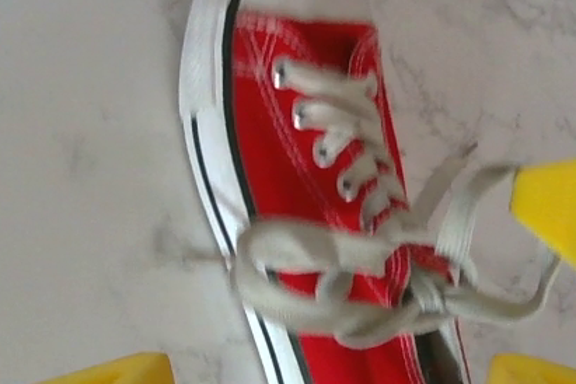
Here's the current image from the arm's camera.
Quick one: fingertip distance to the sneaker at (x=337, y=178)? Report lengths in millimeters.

115 mm

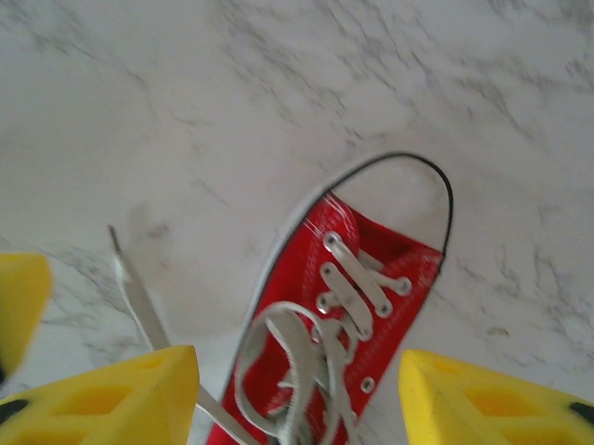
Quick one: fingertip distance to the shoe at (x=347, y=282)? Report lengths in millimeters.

95 mm

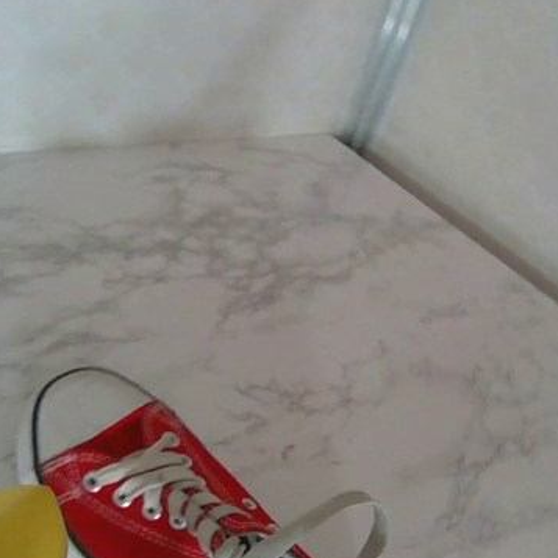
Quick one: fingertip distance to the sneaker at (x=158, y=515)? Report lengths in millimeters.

223 mm

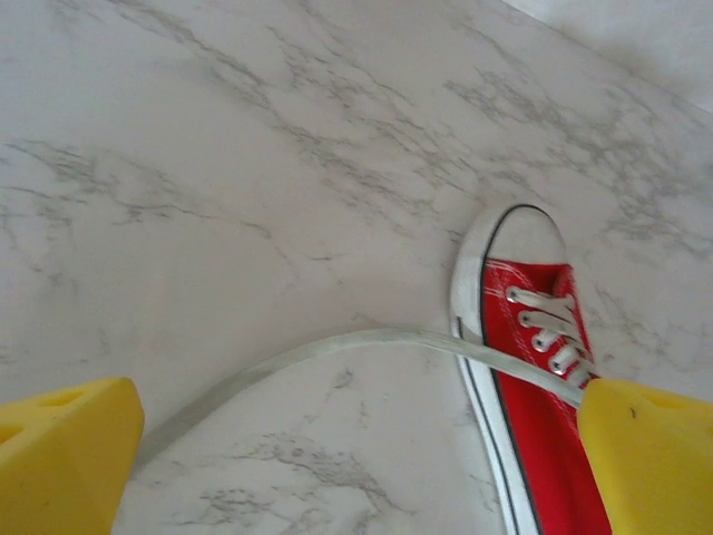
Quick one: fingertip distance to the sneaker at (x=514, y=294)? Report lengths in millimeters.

196 mm

